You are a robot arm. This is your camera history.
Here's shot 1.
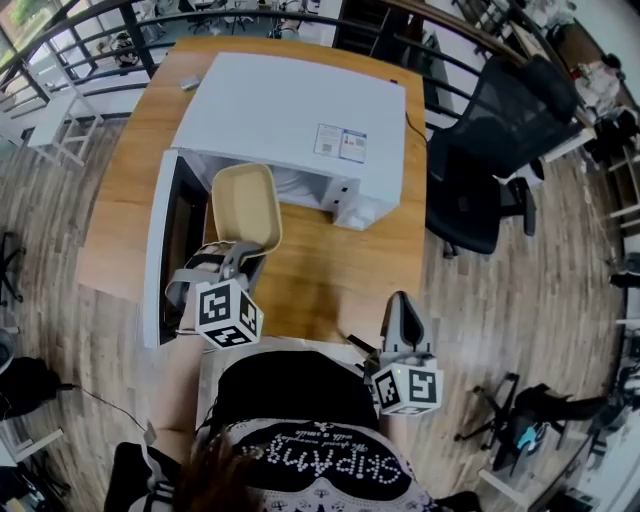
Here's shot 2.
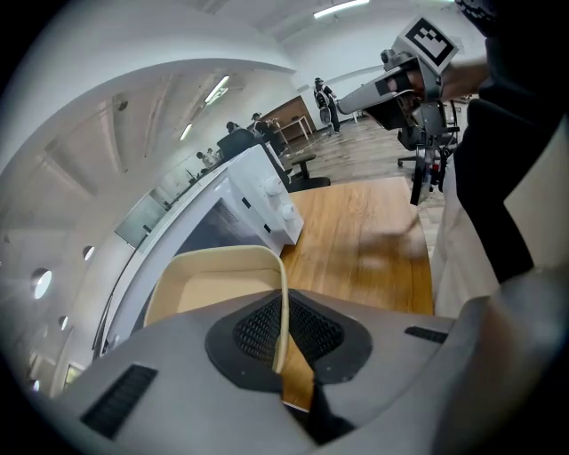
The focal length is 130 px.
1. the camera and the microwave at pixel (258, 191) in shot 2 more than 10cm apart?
Yes
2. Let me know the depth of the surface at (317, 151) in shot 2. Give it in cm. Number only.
291.9
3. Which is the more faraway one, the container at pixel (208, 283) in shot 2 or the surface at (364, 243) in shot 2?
surface at (364, 243) in shot 2
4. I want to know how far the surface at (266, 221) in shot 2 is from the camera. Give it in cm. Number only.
30.2
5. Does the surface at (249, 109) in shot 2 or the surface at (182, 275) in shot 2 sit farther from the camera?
surface at (249, 109) in shot 2
